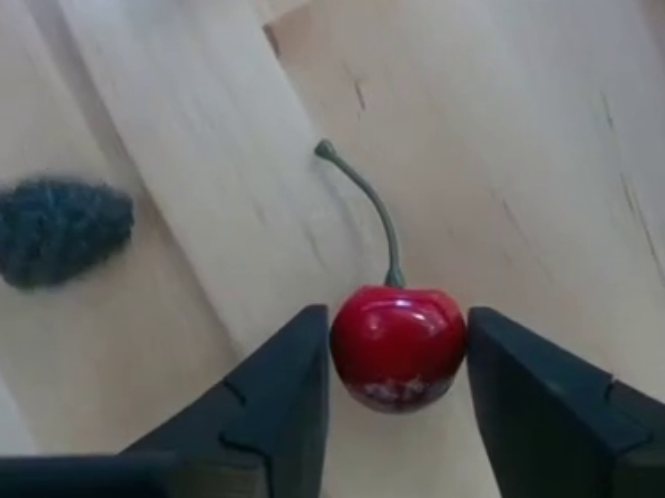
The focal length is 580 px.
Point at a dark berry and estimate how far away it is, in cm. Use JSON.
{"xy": [54, 231], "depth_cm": 10.6}
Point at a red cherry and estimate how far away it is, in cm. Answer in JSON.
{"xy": [396, 347], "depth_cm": 9.9}
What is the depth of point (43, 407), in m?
0.13
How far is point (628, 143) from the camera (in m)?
0.13
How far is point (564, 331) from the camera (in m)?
0.13
